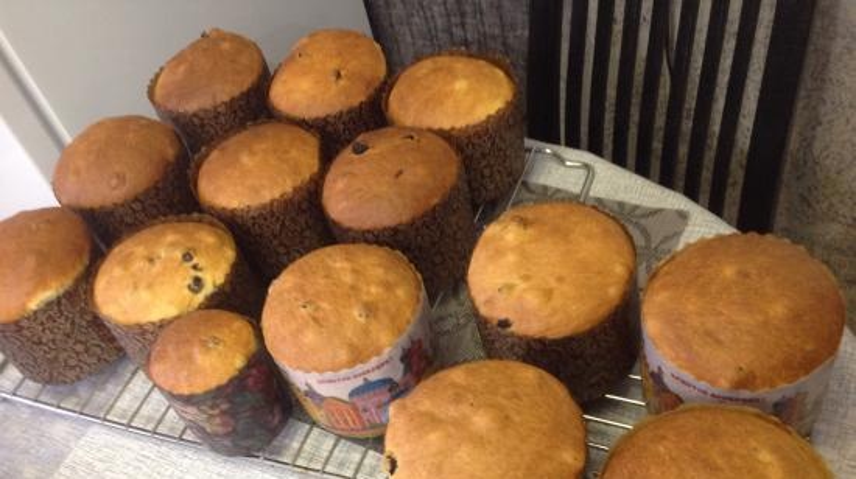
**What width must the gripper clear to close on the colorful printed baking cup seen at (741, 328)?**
11.0 cm

